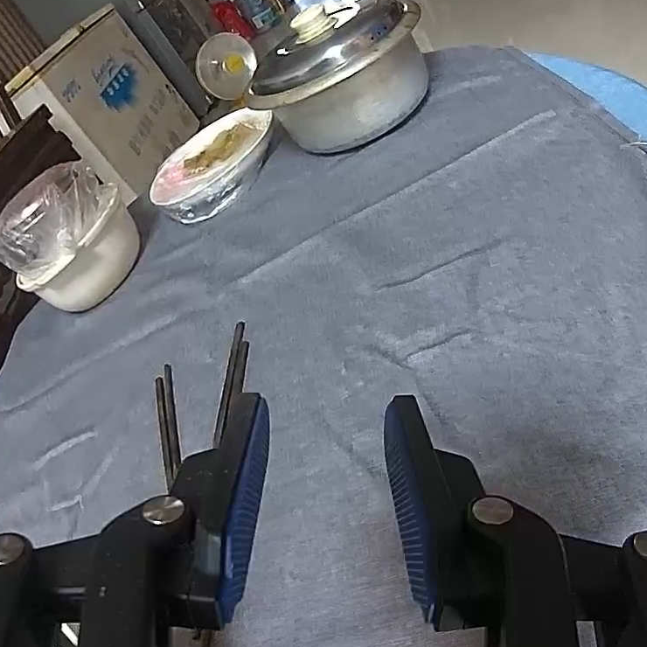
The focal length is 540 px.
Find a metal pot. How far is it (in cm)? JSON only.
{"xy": [347, 75], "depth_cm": 48.6}
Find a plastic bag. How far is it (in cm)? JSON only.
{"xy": [37, 233], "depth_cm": 56.0}
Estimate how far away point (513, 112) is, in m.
0.470
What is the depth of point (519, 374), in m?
0.291
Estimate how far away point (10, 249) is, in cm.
56.5
